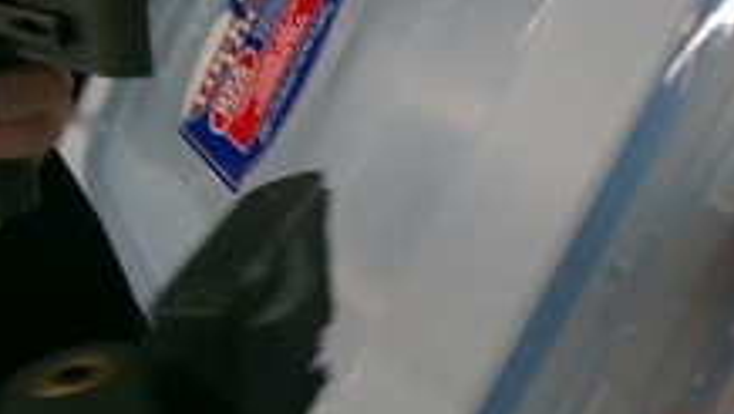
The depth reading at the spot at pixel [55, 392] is 73 mm.
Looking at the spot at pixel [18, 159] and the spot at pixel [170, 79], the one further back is the spot at pixel [18, 159].
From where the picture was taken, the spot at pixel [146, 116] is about 209 mm away.
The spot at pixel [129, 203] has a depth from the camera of 198 mm.
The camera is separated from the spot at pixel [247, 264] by 82 mm.
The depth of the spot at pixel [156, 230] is 181 mm.
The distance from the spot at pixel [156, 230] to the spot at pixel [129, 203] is 21 mm.
